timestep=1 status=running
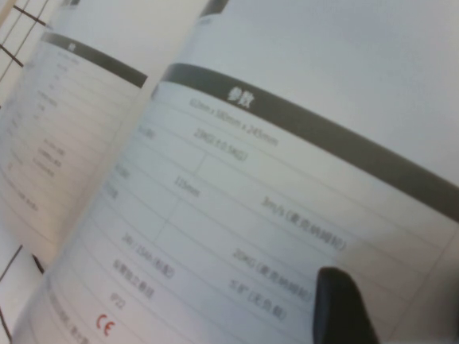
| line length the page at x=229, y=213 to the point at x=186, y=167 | 20 mm. |
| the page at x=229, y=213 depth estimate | 130 mm. |
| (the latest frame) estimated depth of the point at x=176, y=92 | 153 mm. |
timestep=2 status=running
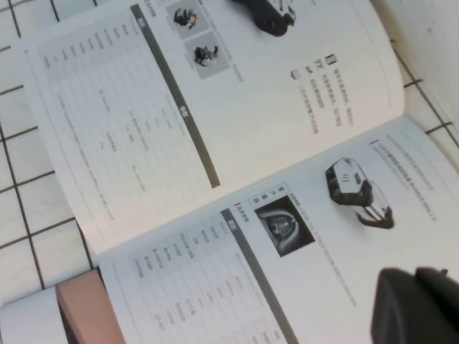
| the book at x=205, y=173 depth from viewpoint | 396 mm. |
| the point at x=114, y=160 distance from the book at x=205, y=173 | 74 mm. |
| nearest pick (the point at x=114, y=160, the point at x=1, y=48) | The point at x=114, y=160. |
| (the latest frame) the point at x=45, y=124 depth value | 402 mm. |
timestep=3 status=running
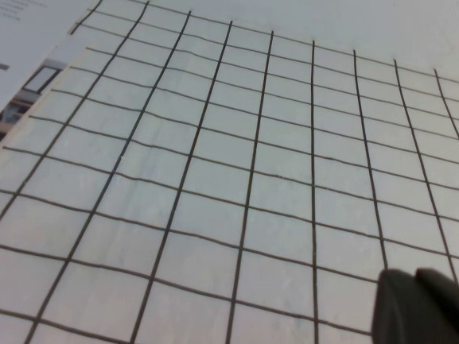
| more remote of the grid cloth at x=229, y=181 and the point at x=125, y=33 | The point at x=125, y=33. |
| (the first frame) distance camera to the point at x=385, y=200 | 121 mm. |
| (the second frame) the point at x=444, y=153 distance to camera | 435 mm. |
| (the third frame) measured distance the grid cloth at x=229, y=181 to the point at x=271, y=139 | 71 mm. |
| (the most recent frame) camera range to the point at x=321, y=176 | 382 mm. |
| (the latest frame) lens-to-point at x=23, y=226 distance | 283 mm. |
